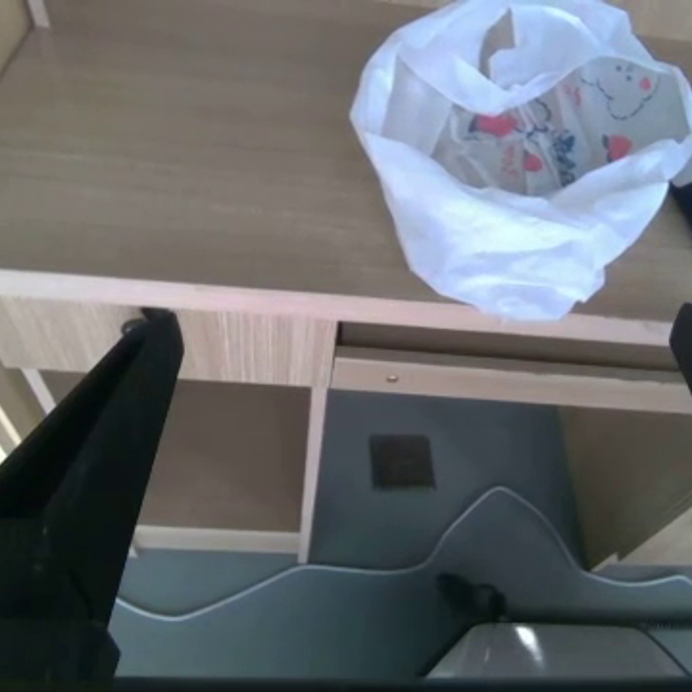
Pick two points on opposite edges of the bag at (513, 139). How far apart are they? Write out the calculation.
Physical size: about 25.3 cm
Opposite edges: (387, 42), (638, 234)
Size in the image = sqrt((638 - 387)^2 + (234 - 42)^2) = 316 px
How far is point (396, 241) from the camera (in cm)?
50.7
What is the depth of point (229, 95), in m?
0.597
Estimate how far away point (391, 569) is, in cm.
105.7
